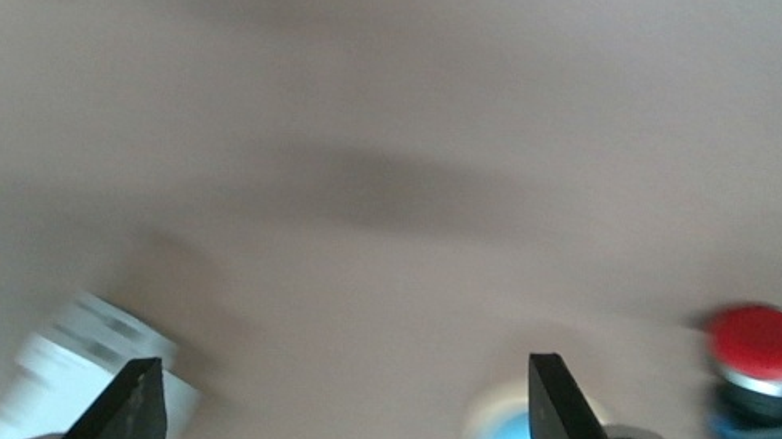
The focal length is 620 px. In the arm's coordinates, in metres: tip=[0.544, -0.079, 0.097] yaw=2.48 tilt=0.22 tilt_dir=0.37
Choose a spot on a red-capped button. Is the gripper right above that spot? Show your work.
Red-capped button: at (765, 350)
Going straight down, the gripper lands at: (386, 209)
Error right in the image ≈ 0.146 m
Error up in the image ≈ -0.041 m
Image right, in the arm's axes = (cos(yaw), sin(yaw)) = (cos(2.48), sin(2.48)) = (-0.789, 0.614)
Image up, in the arm's axes = (-sin(yaw), cos(yaw)) = (-0.614, -0.789)
Move = error right · image right + error up · image up = 0.146 · (-0.789, 0.614) + (-0.041) · (-0.614, -0.789) = (-0.090, 0.122) m
Target = tip + move = (0.544, -0.079) + (-0.090, 0.122) = (0.454, 0.043) m
Distance to move = √((-0.090)² + 0.122²) = 0.152 m
Lined up (within 0.02 m)? 0.152 ≥ 0.02, so no
